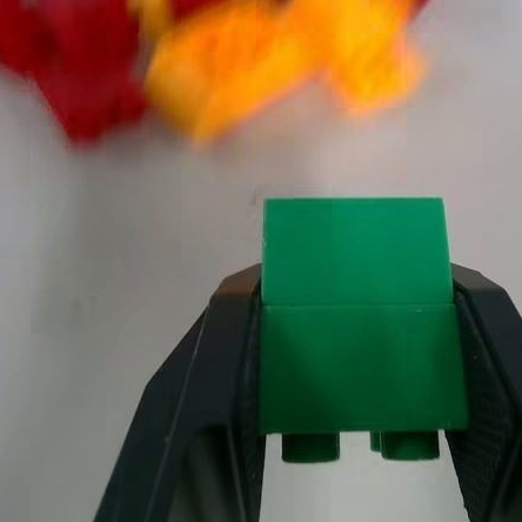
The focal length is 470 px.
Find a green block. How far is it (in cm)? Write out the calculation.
Position in the image: (333, 251)
Opposite edges: (263, 252), (448, 252)
Span in pixels = 448 - 263 = 185 px
Real span ~ 3.2 cm
Depth = focal length * real span / span in pixels = 470 * 3.2 / 185 = 8.1 cm
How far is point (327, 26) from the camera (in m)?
0.17
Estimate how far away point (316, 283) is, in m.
0.08
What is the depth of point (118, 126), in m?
0.17
